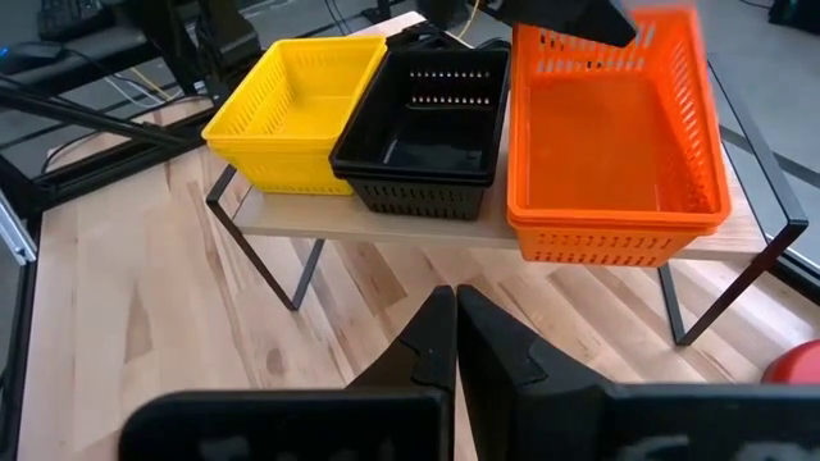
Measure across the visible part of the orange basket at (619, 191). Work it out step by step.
True size: about 12.0 cm
Opposite edges: (509, 155), (717, 128)
Size in pixels = sqrt((717 - 509)^2 + (155 - 128)^2) = 210 px
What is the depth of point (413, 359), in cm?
6.6
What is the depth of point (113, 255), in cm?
57.5
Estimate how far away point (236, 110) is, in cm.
34.7
